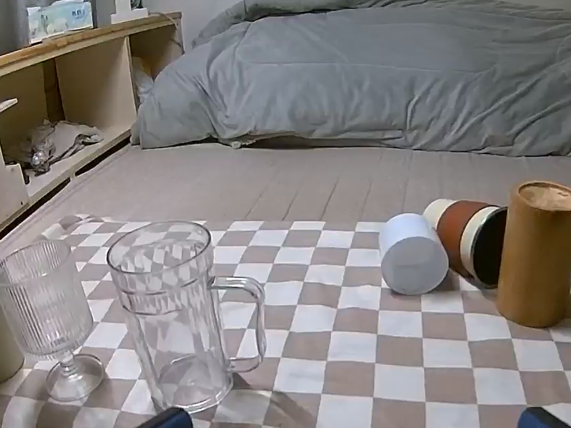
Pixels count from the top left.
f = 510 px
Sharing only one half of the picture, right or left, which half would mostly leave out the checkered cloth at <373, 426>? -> left
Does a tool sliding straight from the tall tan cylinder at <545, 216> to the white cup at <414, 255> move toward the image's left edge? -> yes
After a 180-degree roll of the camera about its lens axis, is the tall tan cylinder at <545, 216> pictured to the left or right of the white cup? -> left
